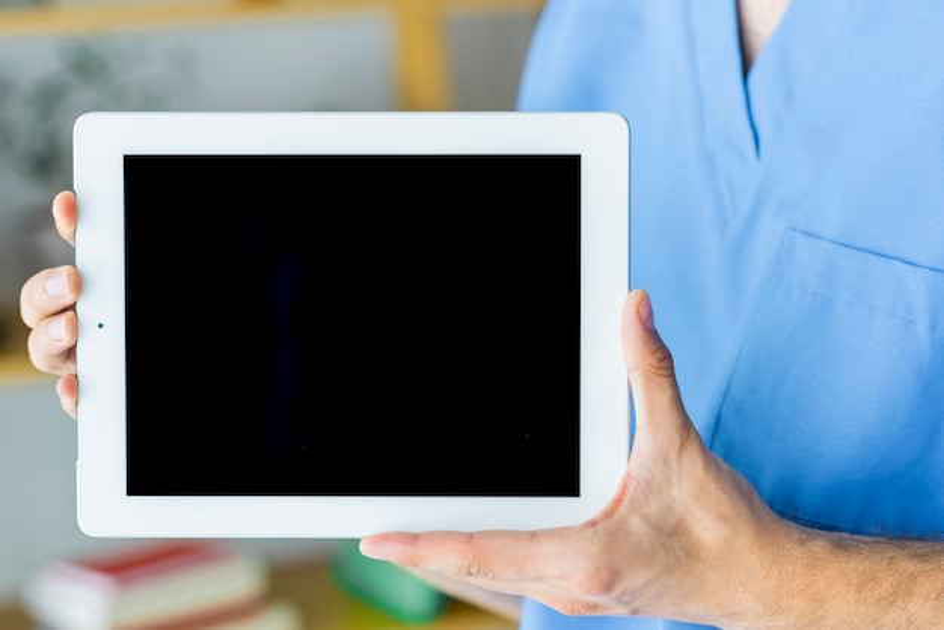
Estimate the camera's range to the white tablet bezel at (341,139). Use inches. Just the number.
34.4
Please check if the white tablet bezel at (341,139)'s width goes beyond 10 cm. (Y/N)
Y.
